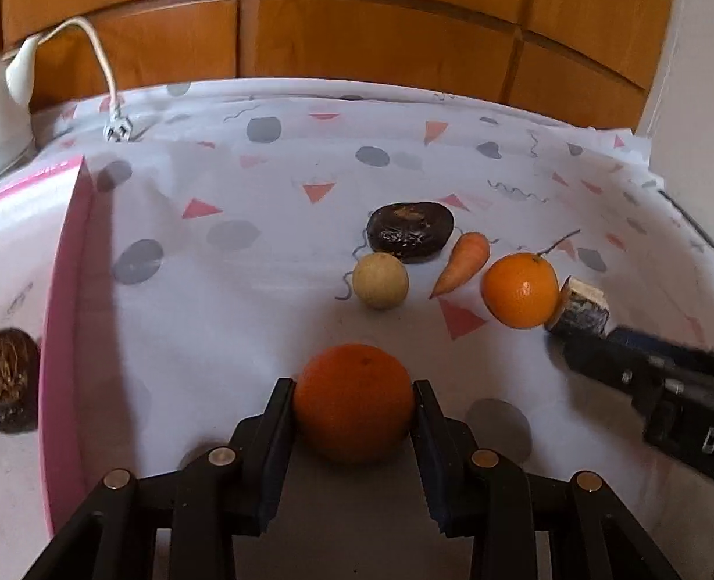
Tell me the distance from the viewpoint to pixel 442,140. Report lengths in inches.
around 12.6 in
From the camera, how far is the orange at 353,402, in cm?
around 9.6 cm
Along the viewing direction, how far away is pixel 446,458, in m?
around 0.077 m
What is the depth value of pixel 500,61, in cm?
around 41.5 cm
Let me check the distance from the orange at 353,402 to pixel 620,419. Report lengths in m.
around 0.134 m
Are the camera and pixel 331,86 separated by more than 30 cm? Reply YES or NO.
YES
